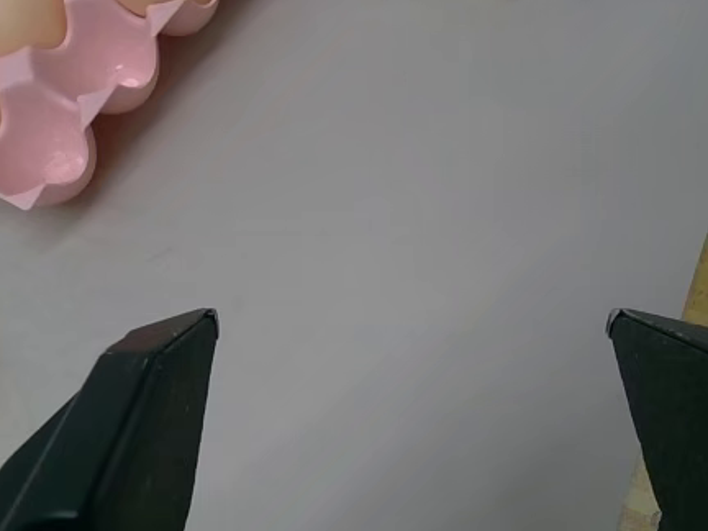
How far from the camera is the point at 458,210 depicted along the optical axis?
222 millimetres

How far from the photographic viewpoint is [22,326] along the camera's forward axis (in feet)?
0.762

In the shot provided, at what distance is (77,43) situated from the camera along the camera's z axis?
0.260 metres

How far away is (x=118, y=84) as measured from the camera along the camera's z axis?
239 millimetres

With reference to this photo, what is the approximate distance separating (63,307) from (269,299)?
0.078 meters

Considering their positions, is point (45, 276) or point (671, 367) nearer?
point (671, 367)

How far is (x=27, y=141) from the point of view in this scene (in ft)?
0.822

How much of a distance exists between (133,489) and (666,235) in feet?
0.619

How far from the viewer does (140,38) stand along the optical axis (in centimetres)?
26.0

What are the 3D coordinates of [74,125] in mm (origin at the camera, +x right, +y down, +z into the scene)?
(-107, -54, 251)

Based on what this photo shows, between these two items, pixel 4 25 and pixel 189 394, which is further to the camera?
pixel 4 25

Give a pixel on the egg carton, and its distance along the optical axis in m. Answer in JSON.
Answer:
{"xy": [76, 127], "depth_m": 0.250}

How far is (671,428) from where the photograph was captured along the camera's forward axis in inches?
3.38

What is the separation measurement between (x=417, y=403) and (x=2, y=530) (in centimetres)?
14.3

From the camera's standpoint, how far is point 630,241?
206mm

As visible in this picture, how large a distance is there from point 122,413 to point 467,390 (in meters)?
0.138

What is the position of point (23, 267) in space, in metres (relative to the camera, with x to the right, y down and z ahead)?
(-0.125, 0.001, 0.244)

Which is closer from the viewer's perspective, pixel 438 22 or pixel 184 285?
pixel 184 285
